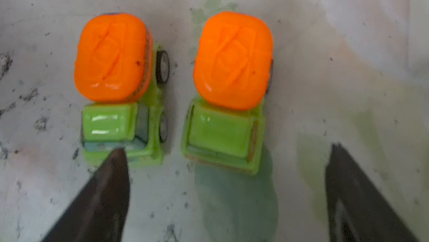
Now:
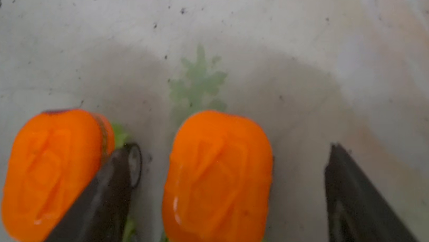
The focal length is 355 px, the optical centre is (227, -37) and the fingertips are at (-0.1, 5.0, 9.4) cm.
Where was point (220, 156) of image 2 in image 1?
[236, 37]
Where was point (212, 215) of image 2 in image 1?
[230, 74]
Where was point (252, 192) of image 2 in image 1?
[258, 60]
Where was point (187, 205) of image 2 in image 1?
[212, 68]
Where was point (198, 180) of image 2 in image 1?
[220, 52]
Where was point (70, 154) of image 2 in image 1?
[125, 39]
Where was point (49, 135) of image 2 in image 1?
[109, 26]
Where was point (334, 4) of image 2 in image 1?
out of view
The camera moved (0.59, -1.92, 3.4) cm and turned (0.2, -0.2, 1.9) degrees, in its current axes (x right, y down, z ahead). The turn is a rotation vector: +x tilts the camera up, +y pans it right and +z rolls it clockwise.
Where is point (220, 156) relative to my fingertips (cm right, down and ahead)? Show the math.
Match in image 1: (236, 37)
Lens distortion: small
Corrected for the turn = (236, 37) rotated by (-0.2, 0.2, -1.9) degrees = (240, 38)
Disparity in y = 38 - 156 = -118 px
Pixels from centre = 38 - (-37) = 75 px
Depth = (focal length * move down - pixels from centre * move ahead) / disparity = (355 * (-1.92) - 75 * 3.4) / (-118) = (-681.6 - 255) / (-118) = -936.6 / (-118) = 7.9 cm
Right of the camera ≈ -0.1 cm
Down from the camera ≈ 4.0 cm
Offset = (right, down, depth) - fingertips = (-0.1, 4.0, 7.9) - (-0.1, 5.0, 9.4) = (0.0, -1.0, -1.5) cm
Between the fingers? maybe
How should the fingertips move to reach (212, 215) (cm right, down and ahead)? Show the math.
Match in image 1: (230, 74)
Lens distortion: small
Corrected for the turn = (230, 74) rotated by (-0.2, 0.2, -1.9) degrees = (235, 75)
Disparity in y = 75 - 215 = -140 px
Pixels from centre = 75 - (-37) = 112 px
Depth = (focal length * move down - pixels from centre * move ahead) / disparity = (355 * (-1.92) - 112 * 3.4) / (-140) = (-681.6 - 380.8) / (-140) = -1062.4 / (-140) = 7.6 cm
Right of the camera ≈ -0.3 cm
Down from the camera ≈ 5.0 cm
Offset = (right, down, depth) - fingertips = (-0.3, 5.0, 7.6) - (-0.1, 5.0, 9.4) = (-0.2, 0.0, -1.8) cm
Between the fingers? yes
